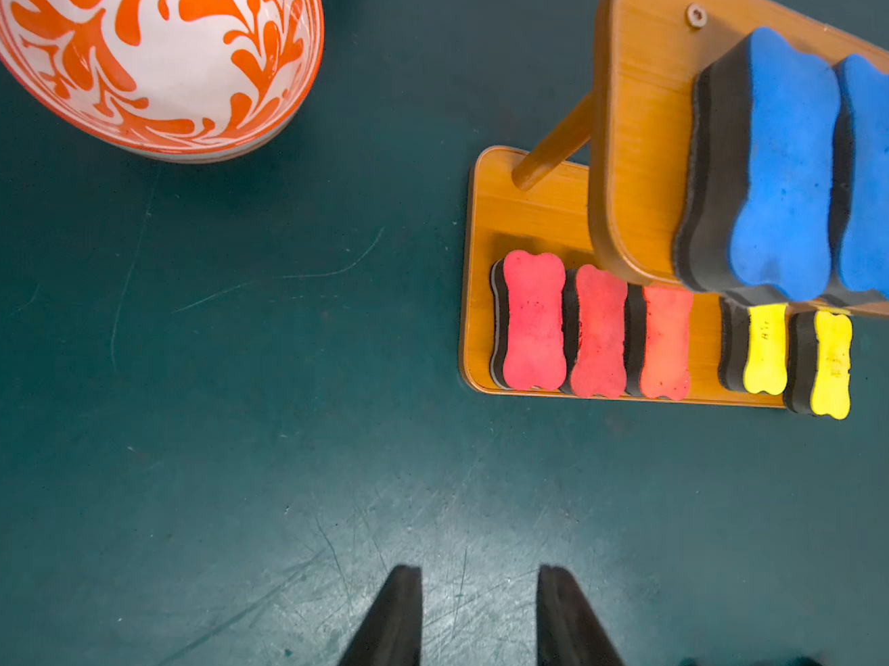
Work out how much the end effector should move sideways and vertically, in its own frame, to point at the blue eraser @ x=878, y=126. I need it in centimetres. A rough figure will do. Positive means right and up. 12, 8
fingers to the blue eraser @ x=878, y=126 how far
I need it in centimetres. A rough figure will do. 17
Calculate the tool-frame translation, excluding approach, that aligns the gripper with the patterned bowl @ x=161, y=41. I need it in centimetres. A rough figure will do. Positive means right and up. -14, 11
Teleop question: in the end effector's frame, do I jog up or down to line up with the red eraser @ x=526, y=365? down
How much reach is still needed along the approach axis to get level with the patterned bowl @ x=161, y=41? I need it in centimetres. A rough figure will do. 18
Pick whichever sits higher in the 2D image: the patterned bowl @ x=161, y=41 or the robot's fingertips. the patterned bowl @ x=161, y=41
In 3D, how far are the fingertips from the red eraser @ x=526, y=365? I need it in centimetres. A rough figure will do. 15
